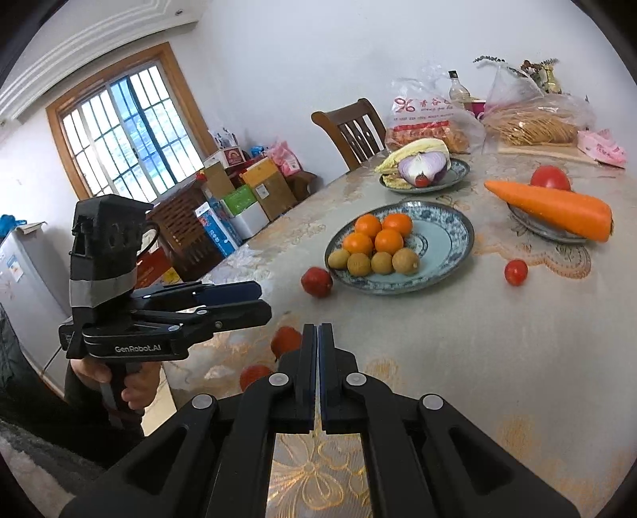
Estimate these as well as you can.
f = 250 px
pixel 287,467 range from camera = 0.4 ft
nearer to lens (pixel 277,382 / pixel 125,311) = pixel 277,382
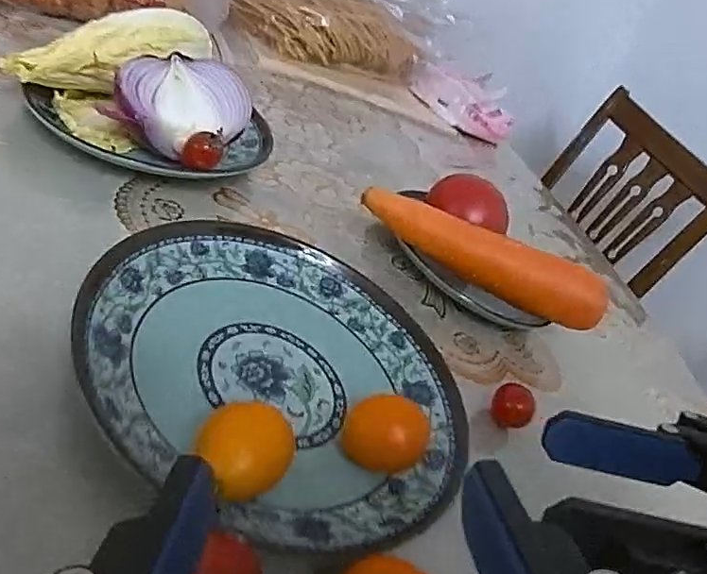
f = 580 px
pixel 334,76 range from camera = 2.1 ft
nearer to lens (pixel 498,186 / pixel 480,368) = pixel 480,368
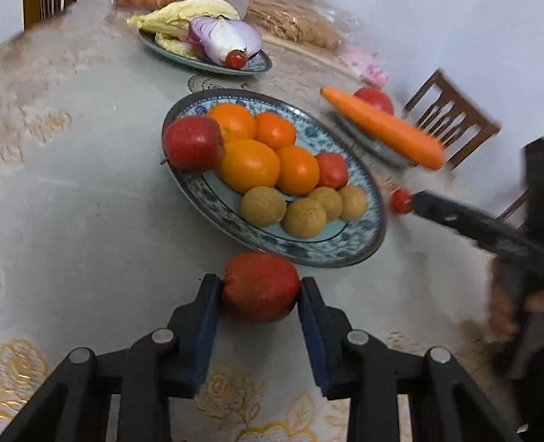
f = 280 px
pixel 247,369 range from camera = 0.4 ft
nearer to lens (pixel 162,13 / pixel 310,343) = pixel 310,343
